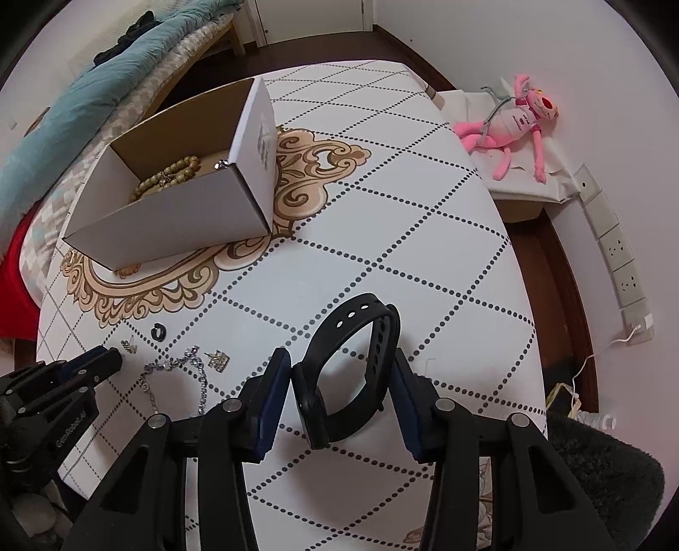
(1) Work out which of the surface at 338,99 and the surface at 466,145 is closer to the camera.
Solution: the surface at 338,99
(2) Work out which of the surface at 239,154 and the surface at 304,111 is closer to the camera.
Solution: the surface at 239,154
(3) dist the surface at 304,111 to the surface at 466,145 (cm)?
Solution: 45.6 cm
